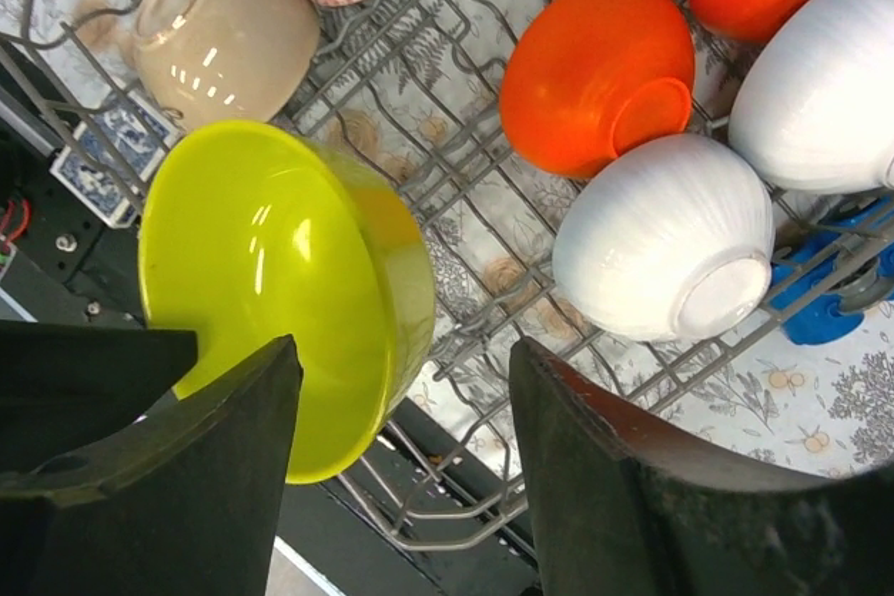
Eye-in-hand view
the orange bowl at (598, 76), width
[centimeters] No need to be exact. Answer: My estimate is 10 cm.
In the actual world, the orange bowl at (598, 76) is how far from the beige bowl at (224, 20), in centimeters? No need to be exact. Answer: Roughly 20 cm in a straight line.
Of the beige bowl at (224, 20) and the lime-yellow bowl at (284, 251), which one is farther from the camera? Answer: The beige bowl, I'd say.
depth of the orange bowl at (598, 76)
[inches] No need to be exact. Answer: The depth is 12 in.
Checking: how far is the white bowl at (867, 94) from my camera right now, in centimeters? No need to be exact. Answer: Somewhere near 27 cm.
